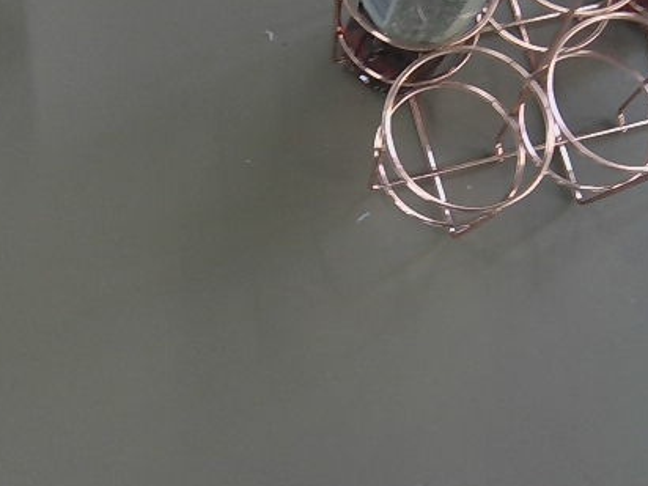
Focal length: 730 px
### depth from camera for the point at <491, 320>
46.2 centimetres

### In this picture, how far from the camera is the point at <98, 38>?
48.1 centimetres

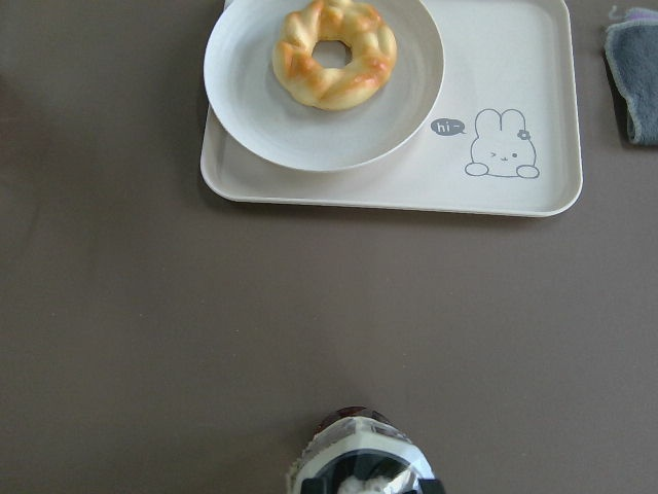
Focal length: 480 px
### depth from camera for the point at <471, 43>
42.3 centimetres

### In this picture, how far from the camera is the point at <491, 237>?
37.6 centimetres

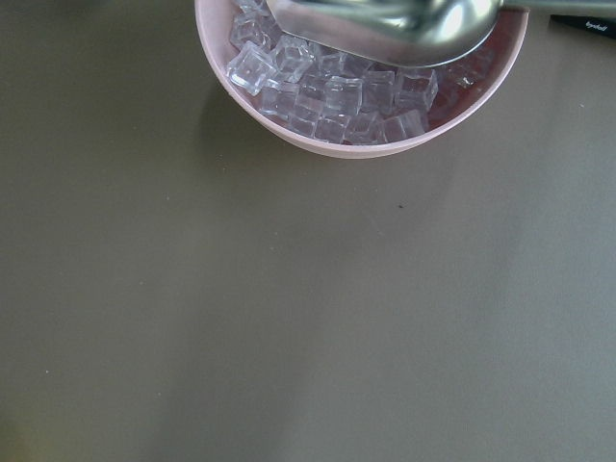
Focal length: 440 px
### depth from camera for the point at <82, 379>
33.0 centimetres

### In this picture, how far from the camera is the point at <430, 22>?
25.3 centimetres

